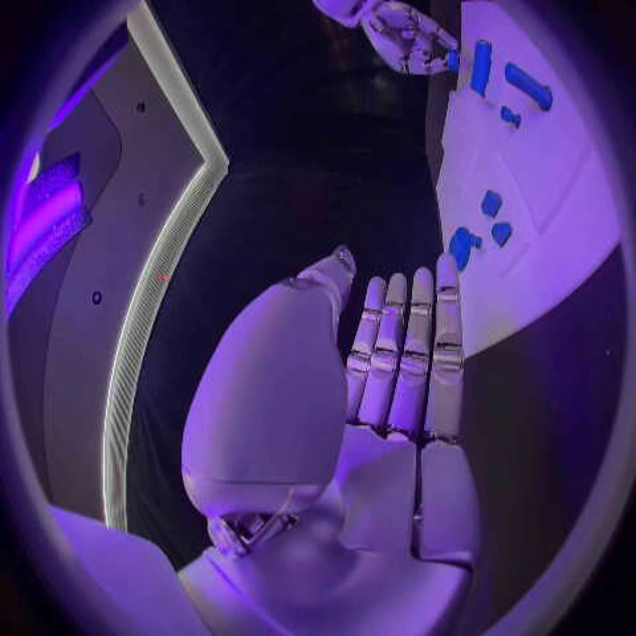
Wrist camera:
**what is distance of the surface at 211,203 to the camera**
121.0 centimeters

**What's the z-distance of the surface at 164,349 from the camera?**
89.7 centimeters

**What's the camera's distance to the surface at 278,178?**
100.8 centimeters

